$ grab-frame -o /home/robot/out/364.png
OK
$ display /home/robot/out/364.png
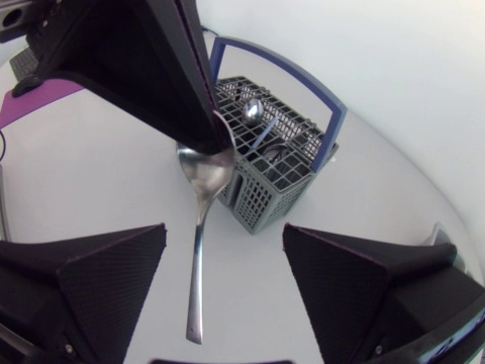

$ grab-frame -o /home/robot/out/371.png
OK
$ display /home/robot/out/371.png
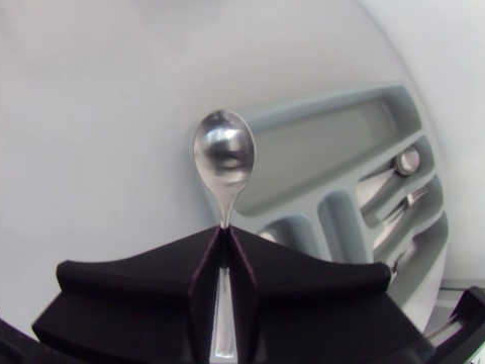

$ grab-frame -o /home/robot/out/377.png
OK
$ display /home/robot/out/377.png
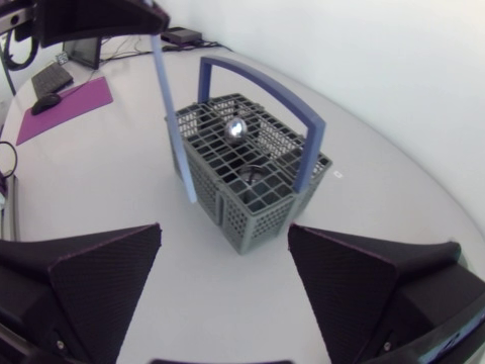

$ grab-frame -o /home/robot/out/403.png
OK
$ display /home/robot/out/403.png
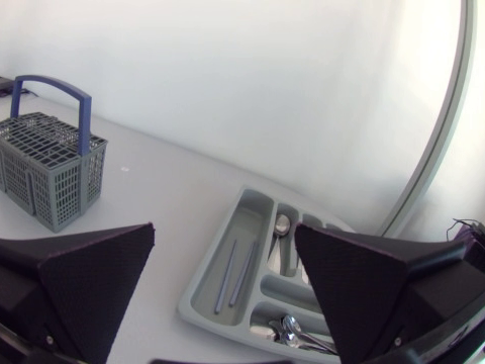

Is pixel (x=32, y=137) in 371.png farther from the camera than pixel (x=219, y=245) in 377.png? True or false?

false

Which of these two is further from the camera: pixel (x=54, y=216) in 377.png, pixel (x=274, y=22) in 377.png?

pixel (x=274, y=22) in 377.png

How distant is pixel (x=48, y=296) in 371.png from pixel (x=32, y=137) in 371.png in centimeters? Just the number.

14.7

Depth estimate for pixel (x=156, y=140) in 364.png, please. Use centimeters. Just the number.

41.6

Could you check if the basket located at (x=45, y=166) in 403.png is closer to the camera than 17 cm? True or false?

false

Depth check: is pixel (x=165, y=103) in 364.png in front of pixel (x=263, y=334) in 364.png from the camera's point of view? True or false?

true

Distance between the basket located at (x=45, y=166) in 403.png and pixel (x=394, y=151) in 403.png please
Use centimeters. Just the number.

101.0

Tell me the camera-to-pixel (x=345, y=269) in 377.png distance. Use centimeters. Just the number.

6.3

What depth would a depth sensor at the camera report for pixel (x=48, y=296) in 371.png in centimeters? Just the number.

12.8

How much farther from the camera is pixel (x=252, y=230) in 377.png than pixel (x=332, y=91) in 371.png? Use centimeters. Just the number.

5.0

